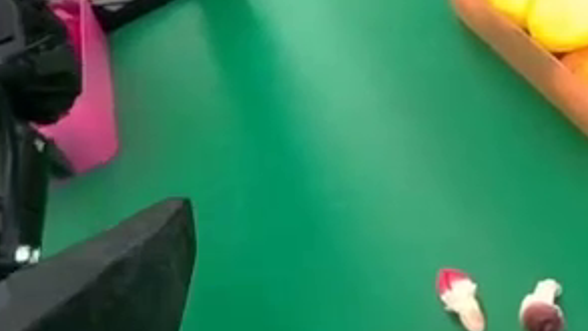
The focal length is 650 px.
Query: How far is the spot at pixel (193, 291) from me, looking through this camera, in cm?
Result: Looks like 50.2 centimeters.
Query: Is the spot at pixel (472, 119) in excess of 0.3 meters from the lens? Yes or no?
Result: yes
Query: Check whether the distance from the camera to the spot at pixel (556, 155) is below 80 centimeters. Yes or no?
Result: yes
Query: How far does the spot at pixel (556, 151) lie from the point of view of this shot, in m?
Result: It's roughly 0.453 meters from the lens.
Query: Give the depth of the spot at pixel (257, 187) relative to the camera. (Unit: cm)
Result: That's 55.0 centimeters.
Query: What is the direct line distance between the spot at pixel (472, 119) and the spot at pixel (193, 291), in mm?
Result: My estimate is 250 millimeters.
